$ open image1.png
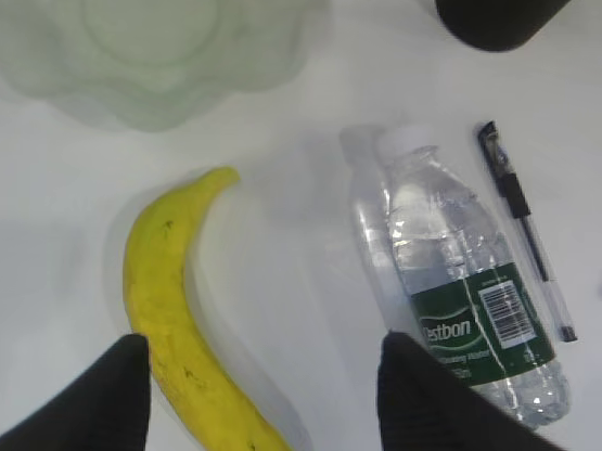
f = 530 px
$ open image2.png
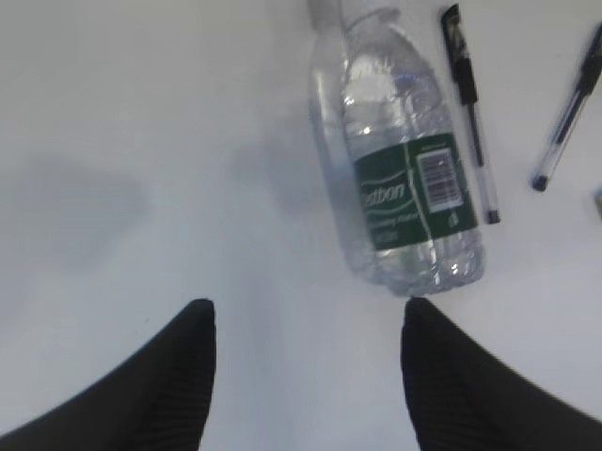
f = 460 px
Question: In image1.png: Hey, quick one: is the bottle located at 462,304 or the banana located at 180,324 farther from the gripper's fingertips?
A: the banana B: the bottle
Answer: B

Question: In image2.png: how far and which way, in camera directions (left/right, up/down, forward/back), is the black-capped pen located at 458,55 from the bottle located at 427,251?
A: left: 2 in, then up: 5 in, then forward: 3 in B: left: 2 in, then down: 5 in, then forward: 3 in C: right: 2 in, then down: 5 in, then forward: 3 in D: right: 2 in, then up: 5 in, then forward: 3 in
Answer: D

